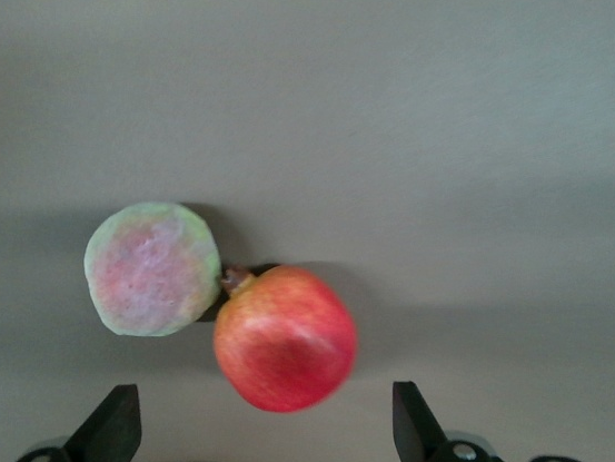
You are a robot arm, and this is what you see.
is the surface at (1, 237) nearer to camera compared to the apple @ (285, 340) nope
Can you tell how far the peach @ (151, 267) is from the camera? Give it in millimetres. 216 millimetres
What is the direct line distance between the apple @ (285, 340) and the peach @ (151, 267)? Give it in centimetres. 7.7 centimetres
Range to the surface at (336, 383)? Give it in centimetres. 23.3 centimetres
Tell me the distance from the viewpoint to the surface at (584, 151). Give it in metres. 0.253 metres
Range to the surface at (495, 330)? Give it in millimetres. 270 millimetres
